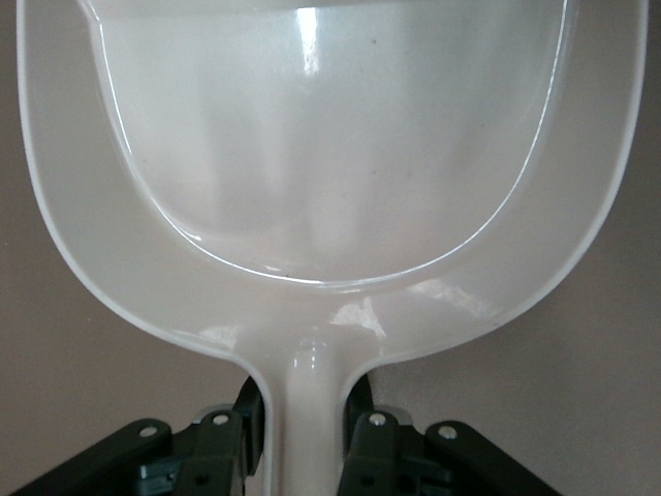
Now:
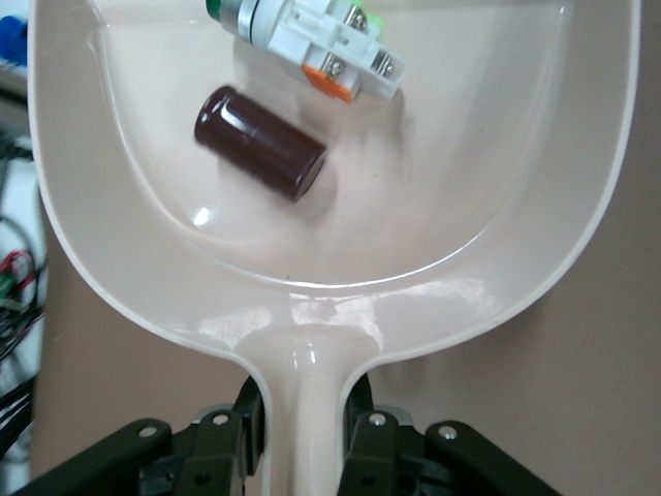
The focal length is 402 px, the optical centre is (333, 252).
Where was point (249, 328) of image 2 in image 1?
moved
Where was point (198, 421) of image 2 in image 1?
on the gripper
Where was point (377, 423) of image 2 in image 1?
on the gripper
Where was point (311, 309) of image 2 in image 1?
moved
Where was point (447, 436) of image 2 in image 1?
on the gripper
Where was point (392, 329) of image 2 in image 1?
moved
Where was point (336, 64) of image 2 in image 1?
out of view
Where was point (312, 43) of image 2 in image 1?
out of view
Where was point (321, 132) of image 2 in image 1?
out of view
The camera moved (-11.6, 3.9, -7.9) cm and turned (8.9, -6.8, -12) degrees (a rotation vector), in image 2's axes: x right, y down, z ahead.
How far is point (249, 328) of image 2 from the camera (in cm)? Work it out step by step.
Match in image 1: it moved, so can't triangulate
Estimated depth: about 17.1 cm
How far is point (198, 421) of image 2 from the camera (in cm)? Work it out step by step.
Match in image 1: it moves with the camera, so can't triangulate
Estimated depth: about 12.2 cm
